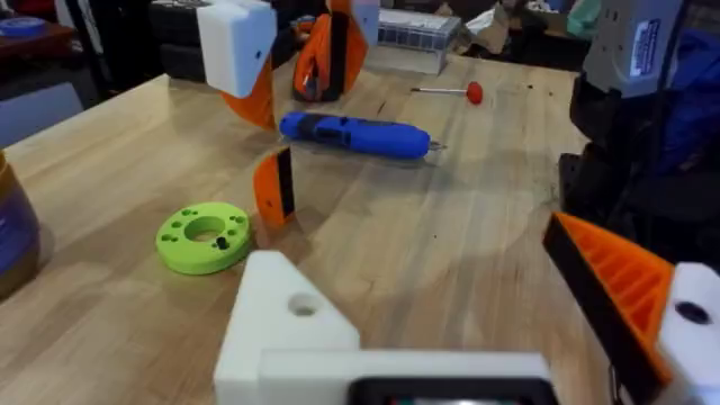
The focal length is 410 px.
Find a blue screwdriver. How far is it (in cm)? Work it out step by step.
Location: (354, 134)
Edges: (353, 152), (358, 117)
Size in the image = sqrt((358 - 353)**2 + (152 - 117)**2) = 35 px
Actual size ~ 4.8 cm
Distance = focal length * actual size / size in the image = 410 * 4.8 / 35 = 56.2 cm
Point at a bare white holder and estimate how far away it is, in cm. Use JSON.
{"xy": [287, 327], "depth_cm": 11.9}
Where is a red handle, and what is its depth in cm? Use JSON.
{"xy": [473, 92], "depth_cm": 71.0}
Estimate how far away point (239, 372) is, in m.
0.106
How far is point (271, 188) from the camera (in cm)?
41.1
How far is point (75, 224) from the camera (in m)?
0.427
